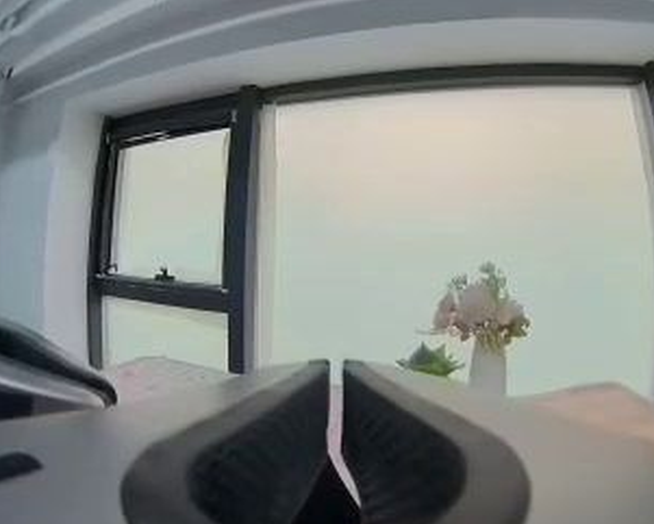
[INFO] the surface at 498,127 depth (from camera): 1.10 metres
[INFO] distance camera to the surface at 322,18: 0.92 metres
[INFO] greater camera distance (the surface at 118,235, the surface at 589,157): the surface at 118,235
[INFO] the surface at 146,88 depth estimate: 1.25 metres
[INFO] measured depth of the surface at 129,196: 1.59 metres
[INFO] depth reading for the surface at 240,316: 1.31 metres
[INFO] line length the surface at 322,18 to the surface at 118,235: 1.49 metres
